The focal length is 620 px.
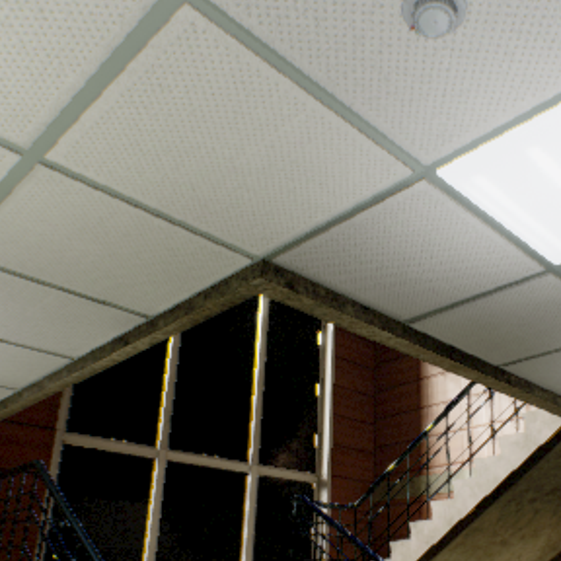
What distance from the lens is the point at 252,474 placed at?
8713 mm

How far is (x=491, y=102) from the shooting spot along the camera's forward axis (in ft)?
6.68

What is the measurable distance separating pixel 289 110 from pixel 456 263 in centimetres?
120

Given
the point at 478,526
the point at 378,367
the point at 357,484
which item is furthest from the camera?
the point at 378,367

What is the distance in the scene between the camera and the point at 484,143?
2.22 m

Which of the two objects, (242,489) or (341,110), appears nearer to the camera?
(341,110)

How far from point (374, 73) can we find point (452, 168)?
1.73 ft

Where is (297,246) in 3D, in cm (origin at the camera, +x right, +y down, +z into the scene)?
(10, -14, 296)

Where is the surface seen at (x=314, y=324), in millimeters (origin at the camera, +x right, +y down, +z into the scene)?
(623, 771, 10546)

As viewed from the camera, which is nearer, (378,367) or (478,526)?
(478,526)

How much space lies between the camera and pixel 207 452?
8.48 meters

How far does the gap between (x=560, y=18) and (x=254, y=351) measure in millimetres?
8117

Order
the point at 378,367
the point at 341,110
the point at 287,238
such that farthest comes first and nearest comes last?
the point at 378,367 > the point at 287,238 > the point at 341,110

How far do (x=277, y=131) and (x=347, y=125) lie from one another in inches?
9.6

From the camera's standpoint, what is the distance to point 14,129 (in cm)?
246

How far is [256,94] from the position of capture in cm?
216

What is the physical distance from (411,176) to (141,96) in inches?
37.8

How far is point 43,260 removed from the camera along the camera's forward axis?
3.29 m

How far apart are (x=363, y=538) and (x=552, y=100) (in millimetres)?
8741

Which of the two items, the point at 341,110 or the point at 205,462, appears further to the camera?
the point at 205,462

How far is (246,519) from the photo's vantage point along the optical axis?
27.7 ft

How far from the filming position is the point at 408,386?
10084 millimetres

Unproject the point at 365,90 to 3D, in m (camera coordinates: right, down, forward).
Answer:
(0.29, -0.58, 2.07)
